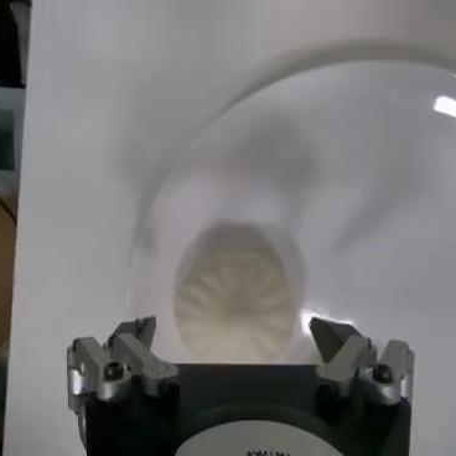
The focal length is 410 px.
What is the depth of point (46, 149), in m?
0.29
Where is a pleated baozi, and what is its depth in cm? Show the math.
Position in the image: (238, 296)
Endpoints: (175, 304), (295, 304)
Size in the image = 295 - 175 = 120 px
Actual size: about 7.6 cm
Depth = focal length * actual size / size in the image = 410 * 7.6 / 120 = 26.0 cm
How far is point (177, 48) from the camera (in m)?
0.28
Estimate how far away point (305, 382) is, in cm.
15.1
